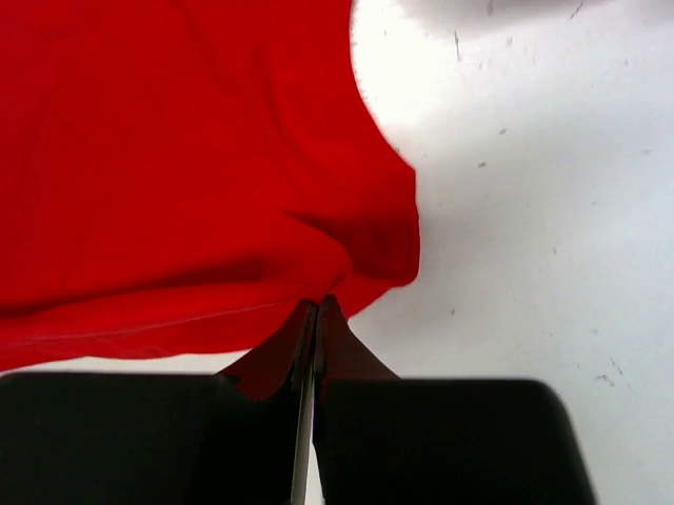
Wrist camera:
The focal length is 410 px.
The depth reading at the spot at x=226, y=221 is 27.1 cm.
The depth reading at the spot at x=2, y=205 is 27.9 cm.
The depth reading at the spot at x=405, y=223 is 26.4 cm.
